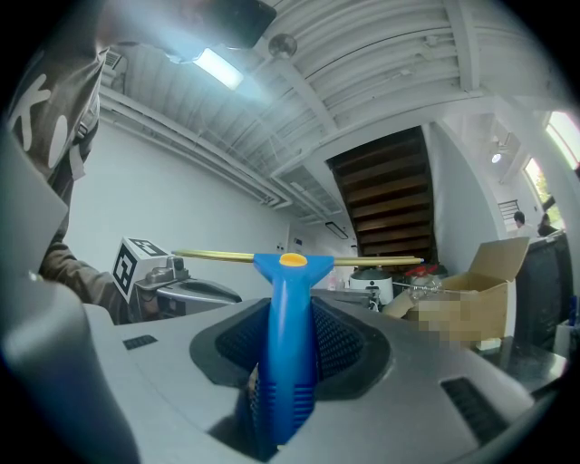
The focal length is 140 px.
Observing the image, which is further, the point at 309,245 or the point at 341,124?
the point at 309,245

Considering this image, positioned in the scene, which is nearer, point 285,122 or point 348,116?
point 348,116

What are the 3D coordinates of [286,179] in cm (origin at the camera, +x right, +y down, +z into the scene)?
(-6.3, -90.7, 236.0)

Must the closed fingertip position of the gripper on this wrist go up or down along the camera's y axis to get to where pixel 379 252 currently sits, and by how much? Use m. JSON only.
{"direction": "down", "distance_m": 0.357}

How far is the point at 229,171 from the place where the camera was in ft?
5.841

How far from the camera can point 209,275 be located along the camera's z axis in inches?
62.18

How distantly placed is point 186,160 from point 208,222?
3.095 feet

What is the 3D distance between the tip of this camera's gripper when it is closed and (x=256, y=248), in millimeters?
2258

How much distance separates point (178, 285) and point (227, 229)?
1921mm

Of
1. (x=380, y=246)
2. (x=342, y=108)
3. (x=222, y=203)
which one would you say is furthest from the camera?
(x=380, y=246)

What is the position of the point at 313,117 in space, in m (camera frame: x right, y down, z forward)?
(0.264, -1.310, 1.300)

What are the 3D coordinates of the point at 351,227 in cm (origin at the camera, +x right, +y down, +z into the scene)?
(192.1, -7.4, 408.6)

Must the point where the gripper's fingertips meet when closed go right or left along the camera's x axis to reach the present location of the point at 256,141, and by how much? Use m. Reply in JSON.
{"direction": "left", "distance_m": 0.460}

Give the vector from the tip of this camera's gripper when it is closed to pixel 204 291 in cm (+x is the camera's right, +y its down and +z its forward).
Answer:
(-11.9, 3.7, 6.5)

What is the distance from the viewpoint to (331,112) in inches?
47.75

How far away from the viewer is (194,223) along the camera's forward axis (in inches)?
60.40

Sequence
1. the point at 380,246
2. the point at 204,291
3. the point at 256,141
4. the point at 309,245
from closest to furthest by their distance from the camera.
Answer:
the point at 204,291 < the point at 256,141 < the point at 380,246 < the point at 309,245

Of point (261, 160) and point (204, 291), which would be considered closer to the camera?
point (204, 291)

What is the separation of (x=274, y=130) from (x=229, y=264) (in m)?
1.847

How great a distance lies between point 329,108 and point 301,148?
0.661 m

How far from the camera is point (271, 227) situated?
262.9cm

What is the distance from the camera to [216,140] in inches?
63.44

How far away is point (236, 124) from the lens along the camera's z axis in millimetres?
1417

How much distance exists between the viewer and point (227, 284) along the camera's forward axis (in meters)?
1.740

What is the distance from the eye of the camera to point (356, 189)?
1.904 meters

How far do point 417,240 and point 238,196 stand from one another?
3.136 m

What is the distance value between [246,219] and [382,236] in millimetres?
2355
